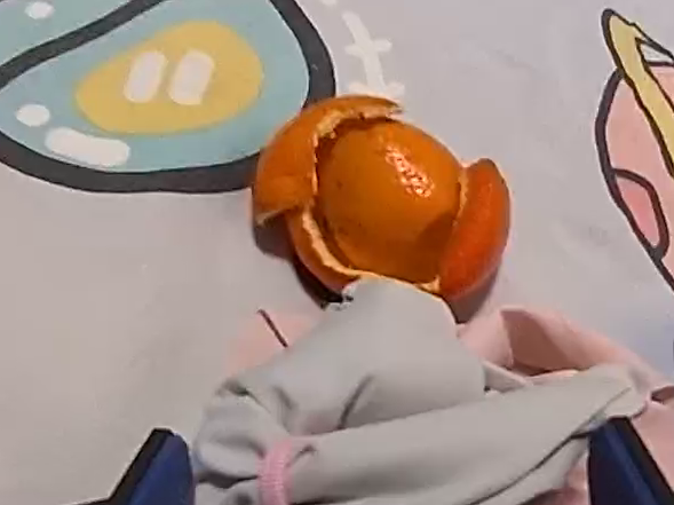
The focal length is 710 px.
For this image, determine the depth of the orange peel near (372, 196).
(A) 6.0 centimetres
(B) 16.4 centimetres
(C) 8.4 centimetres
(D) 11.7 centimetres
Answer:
B
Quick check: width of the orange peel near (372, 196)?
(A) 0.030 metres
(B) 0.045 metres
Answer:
B
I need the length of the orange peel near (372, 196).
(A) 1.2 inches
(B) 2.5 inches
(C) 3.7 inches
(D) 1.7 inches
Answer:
B
